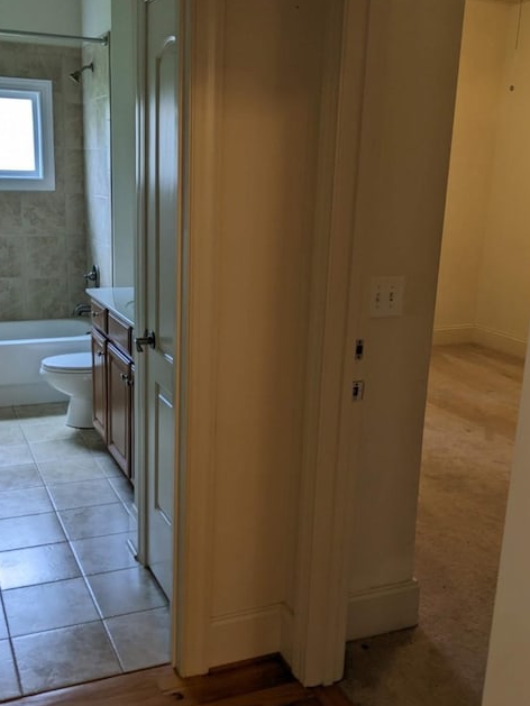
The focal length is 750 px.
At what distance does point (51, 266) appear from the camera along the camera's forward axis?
554 cm

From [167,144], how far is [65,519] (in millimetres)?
1797

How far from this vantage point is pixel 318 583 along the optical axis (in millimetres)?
2224

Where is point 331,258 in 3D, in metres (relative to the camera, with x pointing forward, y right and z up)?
(2.02, 0.18, 0.25)

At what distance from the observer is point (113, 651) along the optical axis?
2.39 meters

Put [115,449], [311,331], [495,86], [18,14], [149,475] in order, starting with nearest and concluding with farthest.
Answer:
[311,331] < [149,475] < [115,449] < [18,14] < [495,86]

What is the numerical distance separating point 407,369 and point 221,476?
26.6 inches

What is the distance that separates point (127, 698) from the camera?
2184mm

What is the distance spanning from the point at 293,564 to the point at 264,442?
1.35ft

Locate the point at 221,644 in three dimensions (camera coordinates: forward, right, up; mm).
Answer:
(2337, -137, -924)

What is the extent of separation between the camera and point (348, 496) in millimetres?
2197

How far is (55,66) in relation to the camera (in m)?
5.33

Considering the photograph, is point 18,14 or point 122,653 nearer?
point 122,653

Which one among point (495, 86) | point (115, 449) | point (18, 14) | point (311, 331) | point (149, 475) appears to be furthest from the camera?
point (495, 86)

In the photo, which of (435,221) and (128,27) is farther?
(128,27)

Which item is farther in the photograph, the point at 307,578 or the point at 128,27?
the point at 128,27

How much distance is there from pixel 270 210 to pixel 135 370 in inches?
48.9

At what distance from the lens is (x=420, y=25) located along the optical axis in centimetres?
215

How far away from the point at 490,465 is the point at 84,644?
8.23ft

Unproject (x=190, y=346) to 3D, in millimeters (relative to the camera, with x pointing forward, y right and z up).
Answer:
(2076, -209, 18)

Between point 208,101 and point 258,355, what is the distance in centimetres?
72

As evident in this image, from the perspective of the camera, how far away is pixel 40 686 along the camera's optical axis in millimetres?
2207

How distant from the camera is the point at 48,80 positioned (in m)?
5.32
